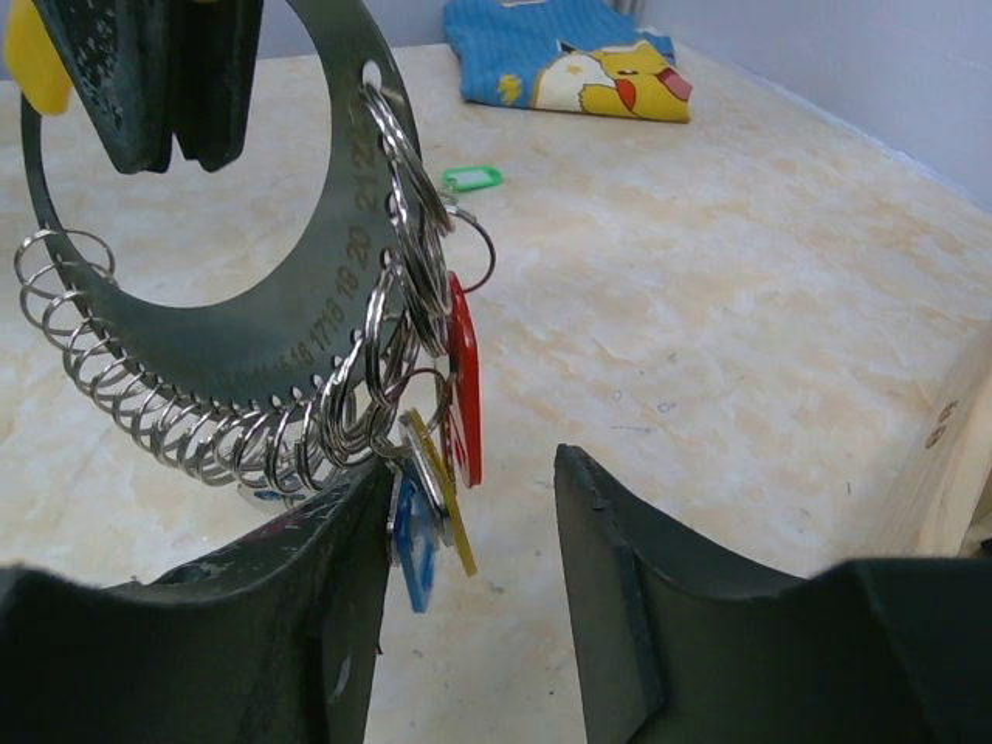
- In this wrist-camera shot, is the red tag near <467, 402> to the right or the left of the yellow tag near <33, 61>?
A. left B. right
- B
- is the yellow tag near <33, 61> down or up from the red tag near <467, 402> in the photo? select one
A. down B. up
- B
